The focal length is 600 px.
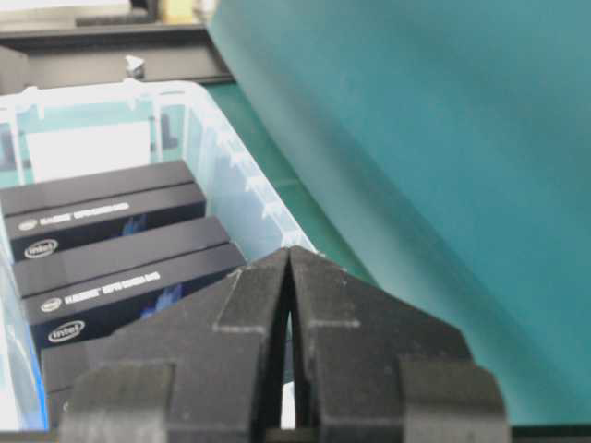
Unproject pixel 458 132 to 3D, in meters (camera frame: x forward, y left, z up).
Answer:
(0.467, -0.130, 0.076)

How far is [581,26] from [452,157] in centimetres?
13.8

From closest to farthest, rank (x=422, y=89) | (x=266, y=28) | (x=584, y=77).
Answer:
1. (x=584, y=77)
2. (x=422, y=89)
3. (x=266, y=28)

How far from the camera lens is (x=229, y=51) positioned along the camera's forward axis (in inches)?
33.34

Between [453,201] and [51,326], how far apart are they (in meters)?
0.312

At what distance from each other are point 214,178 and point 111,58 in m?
0.463

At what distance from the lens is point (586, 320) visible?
38.8 centimetres

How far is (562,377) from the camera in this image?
41.1 cm

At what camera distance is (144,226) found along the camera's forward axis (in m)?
0.456

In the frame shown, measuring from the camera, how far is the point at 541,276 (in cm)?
41.5

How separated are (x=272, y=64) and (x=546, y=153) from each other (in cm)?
41.3

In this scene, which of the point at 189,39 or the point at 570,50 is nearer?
the point at 570,50

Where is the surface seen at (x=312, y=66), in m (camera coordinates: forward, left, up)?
(0.649, -0.023, 0.176)

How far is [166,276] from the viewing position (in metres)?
0.410

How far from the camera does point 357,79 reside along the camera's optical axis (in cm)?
57.8

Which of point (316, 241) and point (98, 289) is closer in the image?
point (98, 289)

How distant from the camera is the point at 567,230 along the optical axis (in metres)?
0.391

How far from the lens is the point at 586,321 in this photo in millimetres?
389

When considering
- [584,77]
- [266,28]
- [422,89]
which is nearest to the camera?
[584,77]

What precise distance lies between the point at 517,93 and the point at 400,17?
0.146 meters

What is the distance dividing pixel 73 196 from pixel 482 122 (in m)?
0.310

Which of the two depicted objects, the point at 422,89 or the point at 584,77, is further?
the point at 422,89

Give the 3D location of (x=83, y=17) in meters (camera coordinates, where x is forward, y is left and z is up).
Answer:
(1.516, 0.526, 0.539)
